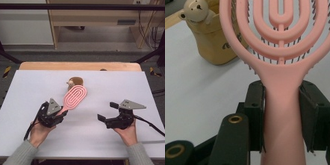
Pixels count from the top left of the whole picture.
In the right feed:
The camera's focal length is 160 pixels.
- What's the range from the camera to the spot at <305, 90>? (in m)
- about 0.079 meters
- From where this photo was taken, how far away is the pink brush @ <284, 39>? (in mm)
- about 81 millimeters
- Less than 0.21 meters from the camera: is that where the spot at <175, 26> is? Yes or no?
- no
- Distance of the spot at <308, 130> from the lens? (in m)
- about 0.070 meters
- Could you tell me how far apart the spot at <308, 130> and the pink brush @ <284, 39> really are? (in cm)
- about 4.5 centimeters
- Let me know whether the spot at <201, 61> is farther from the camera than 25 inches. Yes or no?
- no
